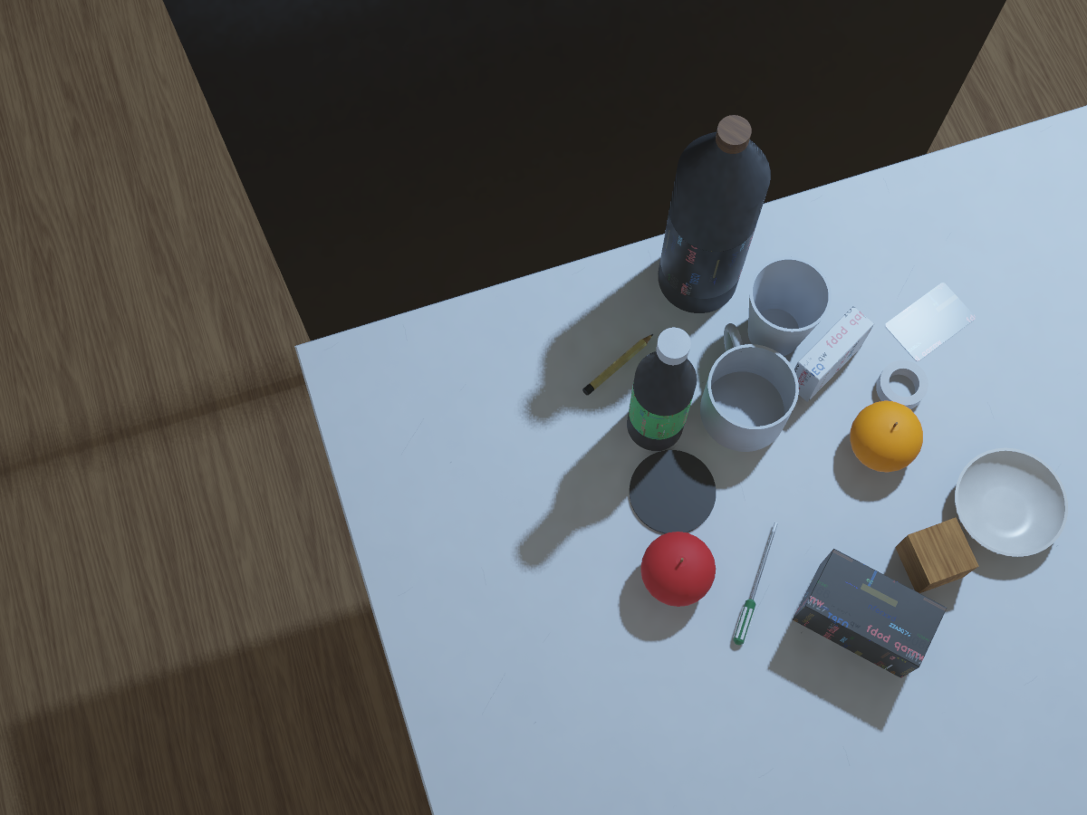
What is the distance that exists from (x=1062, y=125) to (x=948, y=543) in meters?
0.540

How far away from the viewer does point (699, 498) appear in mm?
1424

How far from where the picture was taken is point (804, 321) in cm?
146.7

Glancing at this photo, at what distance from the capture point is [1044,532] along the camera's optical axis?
1402 millimetres

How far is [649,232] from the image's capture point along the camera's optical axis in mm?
2149

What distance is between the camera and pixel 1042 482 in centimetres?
141.9

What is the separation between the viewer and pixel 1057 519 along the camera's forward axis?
1.400 metres

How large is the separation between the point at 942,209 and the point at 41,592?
146.7 cm

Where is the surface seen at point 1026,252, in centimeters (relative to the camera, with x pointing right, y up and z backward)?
(53.4, 17.2, -152.0)

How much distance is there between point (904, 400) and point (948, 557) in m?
0.180

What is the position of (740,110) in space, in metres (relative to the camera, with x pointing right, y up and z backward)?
(0.268, 0.405, -1.873)

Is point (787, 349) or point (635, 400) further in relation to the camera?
point (787, 349)

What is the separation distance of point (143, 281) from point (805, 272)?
131.4 cm

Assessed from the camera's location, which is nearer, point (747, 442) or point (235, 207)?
point (747, 442)

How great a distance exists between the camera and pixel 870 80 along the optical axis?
1.917m

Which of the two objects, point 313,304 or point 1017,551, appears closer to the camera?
point 1017,551

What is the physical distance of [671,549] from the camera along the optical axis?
4.407 feet

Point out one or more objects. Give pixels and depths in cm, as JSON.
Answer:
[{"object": "card", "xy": [929, 321], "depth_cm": 149.2}, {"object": "bottle", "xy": [712, 216], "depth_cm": 128.3}]
